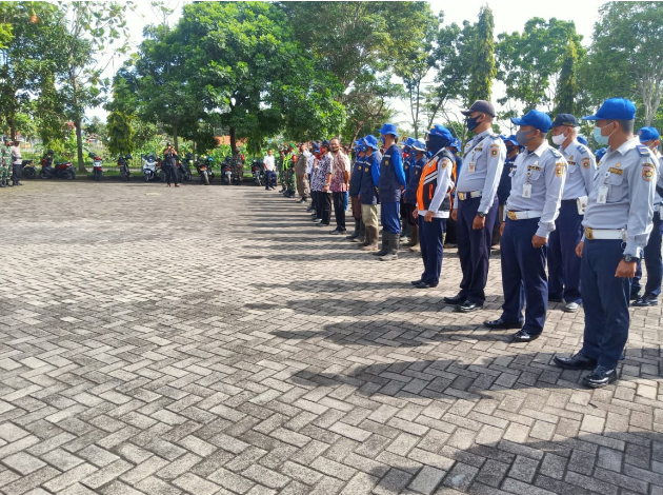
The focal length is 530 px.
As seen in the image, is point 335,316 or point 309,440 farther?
point 335,316

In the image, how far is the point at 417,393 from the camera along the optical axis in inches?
146

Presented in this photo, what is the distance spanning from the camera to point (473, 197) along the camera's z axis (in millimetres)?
5590

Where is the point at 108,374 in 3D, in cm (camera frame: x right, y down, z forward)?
(-169, 96, 404)

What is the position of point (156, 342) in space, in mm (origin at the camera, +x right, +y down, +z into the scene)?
(-1549, 842, 4715)

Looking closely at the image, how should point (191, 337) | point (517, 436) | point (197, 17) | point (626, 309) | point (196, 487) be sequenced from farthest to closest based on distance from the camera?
point (197, 17) > point (191, 337) > point (626, 309) > point (517, 436) > point (196, 487)

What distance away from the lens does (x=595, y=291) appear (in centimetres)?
398

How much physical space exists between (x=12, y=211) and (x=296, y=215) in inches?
297

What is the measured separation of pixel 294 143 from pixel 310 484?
3193 cm

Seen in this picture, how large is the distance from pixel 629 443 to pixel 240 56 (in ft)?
86.8

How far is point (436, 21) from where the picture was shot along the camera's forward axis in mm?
37656

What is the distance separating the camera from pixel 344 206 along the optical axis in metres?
11.3

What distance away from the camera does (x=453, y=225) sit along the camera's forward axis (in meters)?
9.75

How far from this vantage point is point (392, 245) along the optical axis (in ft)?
28.2

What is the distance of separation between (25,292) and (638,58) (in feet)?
104

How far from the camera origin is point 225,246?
962cm

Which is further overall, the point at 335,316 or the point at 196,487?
the point at 335,316

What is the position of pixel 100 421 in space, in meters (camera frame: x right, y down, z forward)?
(-1.44, 1.09, 3.33)

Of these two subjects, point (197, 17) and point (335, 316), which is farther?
point (197, 17)

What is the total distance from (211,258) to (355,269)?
238 cm

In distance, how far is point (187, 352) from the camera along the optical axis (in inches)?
177

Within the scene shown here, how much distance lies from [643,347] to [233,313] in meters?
3.88

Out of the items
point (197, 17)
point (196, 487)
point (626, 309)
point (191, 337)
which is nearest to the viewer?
point (196, 487)
